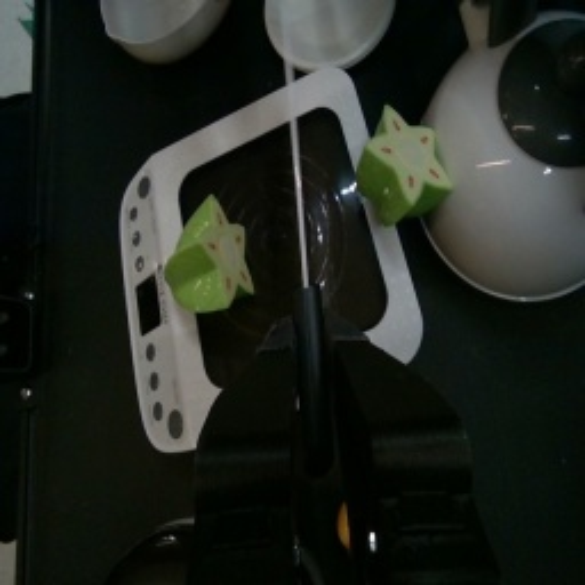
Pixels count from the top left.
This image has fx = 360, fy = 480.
Input: is the point at (471,177) behind the white tray near (186,343) depth-wise
Options: No | Yes
Output: No
Input: Give me the range from the camera to the knife near (314,348).
Options: 11.3 centimetres | 20.9 centimetres | 38.7 centimetres
Output: 11.3 centimetres
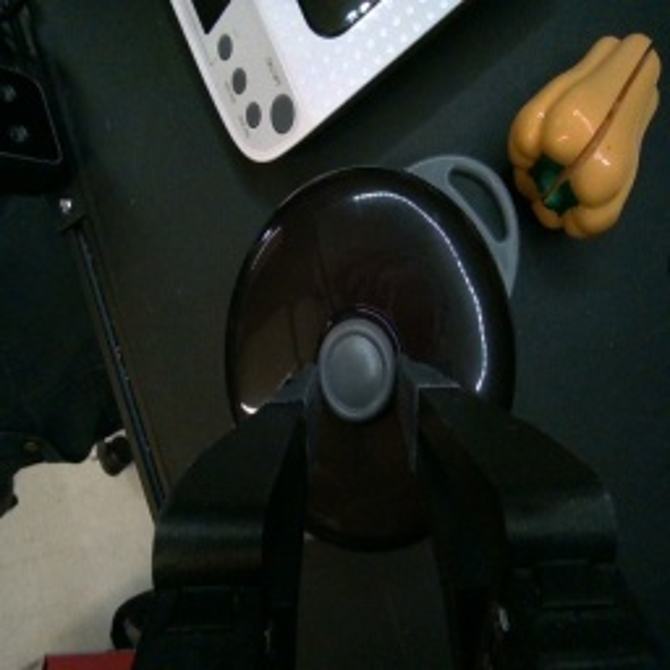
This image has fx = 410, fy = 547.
Input: is the point at (103,283) behind the white tray near (328,66) depth-wise
Options: Yes | No
Output: Yes
Input: Give me the range from the camera to the yellow-orange pepper near (584,132).
Options: 33.8 centimetres | 72.8 centimetres | 7.3 centimetres | 15.7 centimetres
Output: 15.7 centimetres
